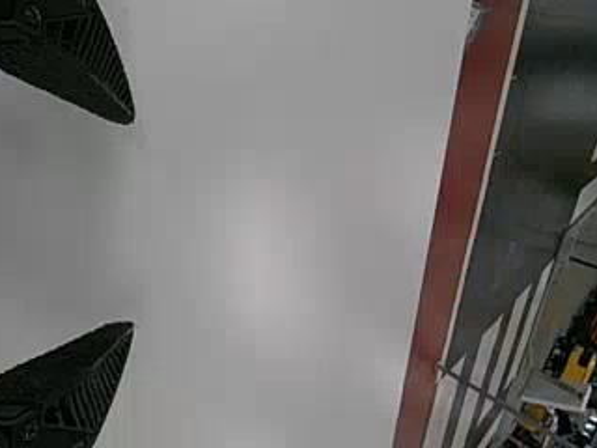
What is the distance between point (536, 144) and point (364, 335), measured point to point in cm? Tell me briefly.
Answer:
The distance is about 359.8 centimetres.
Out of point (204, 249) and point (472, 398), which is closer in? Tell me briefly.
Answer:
Looks like point (204, 249).
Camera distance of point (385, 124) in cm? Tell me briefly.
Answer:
Depth: 38.1 centimetres.
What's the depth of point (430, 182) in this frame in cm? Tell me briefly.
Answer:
48.5 centimetres, roughly.
